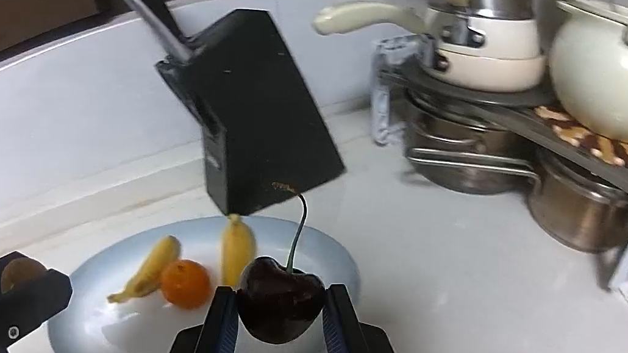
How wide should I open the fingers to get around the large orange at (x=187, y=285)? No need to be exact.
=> About 5cm, judging by the image.
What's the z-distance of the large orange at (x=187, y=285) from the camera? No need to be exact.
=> Estimated at 33cm.
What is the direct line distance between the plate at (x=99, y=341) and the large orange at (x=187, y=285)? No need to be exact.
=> 11cm or so.
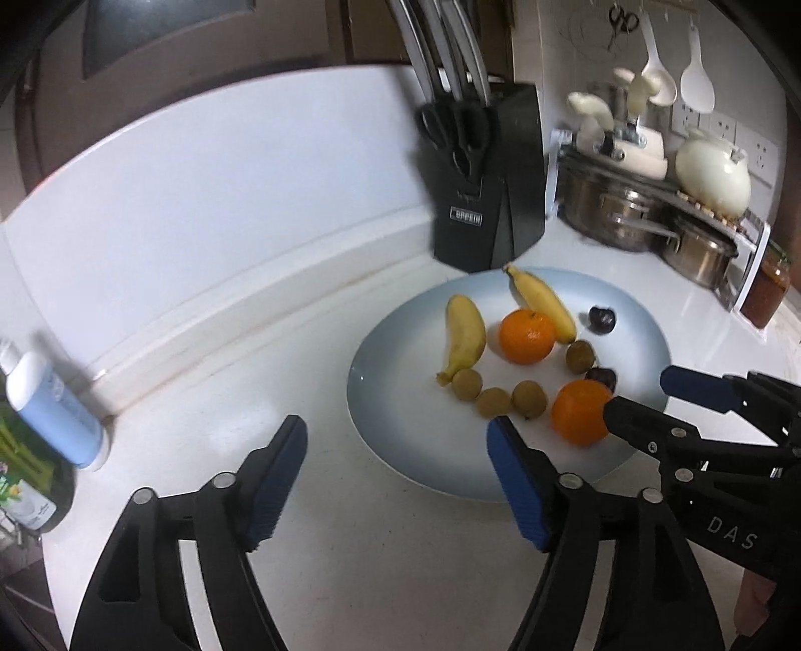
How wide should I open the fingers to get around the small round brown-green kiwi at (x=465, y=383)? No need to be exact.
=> About 2cm, judging by the image.
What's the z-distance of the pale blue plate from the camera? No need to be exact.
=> Estimated at 20cm.
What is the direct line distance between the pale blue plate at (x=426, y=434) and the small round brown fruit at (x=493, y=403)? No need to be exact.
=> 5cm or so.
